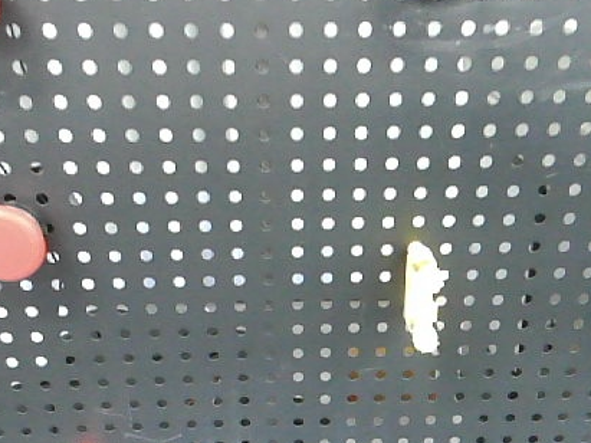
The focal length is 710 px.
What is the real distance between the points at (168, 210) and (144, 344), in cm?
8.0
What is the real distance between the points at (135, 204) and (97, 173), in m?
0.02
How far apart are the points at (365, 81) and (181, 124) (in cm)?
9.0
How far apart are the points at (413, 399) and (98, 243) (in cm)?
19.8
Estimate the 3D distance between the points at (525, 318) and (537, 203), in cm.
6.7
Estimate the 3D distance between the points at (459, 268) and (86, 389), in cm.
22.0
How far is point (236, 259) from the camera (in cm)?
37.3
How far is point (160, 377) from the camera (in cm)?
40.3
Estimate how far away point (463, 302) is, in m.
0.39
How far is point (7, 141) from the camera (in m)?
0.34
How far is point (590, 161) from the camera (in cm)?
36.0
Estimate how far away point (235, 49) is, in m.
0.33
